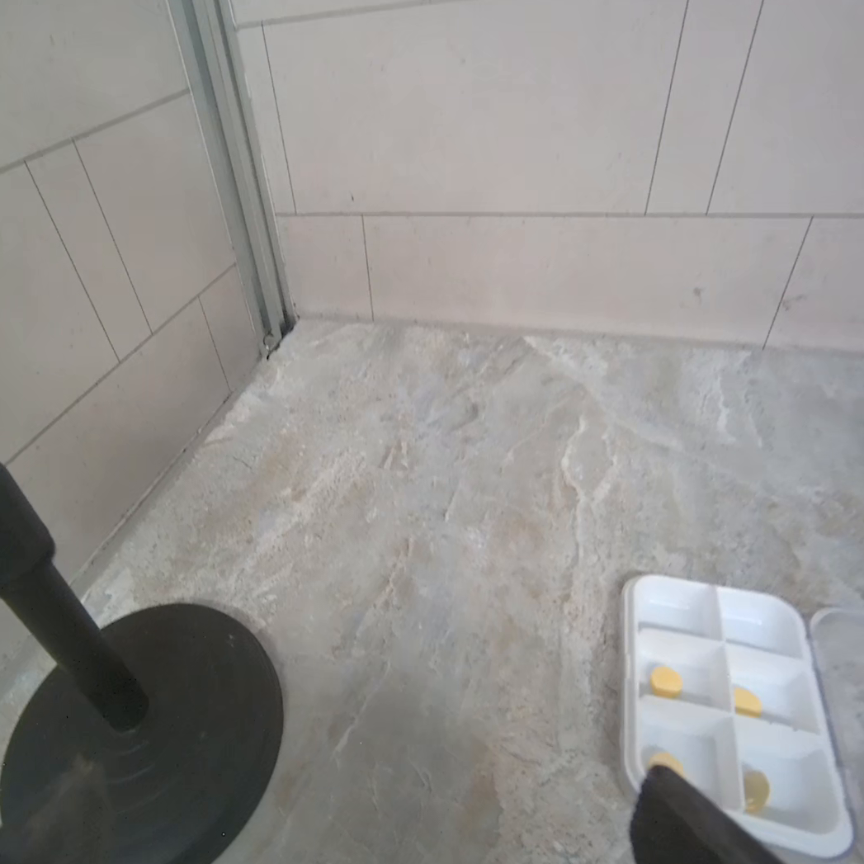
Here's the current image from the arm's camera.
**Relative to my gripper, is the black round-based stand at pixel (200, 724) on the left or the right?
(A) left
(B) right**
A

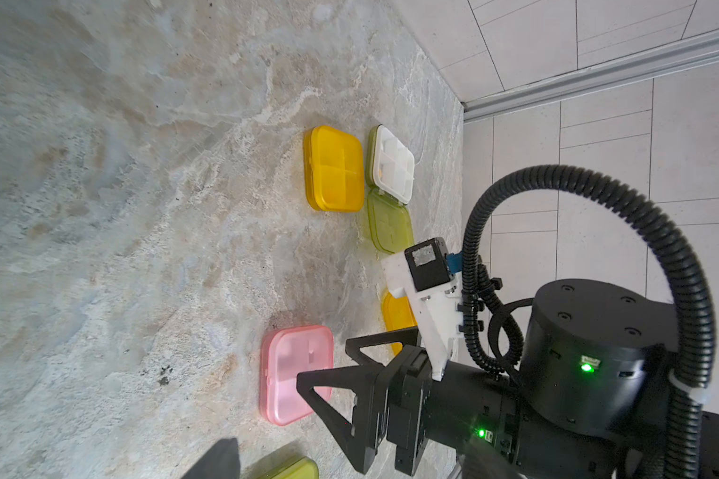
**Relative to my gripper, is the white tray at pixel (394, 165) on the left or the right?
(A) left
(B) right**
B

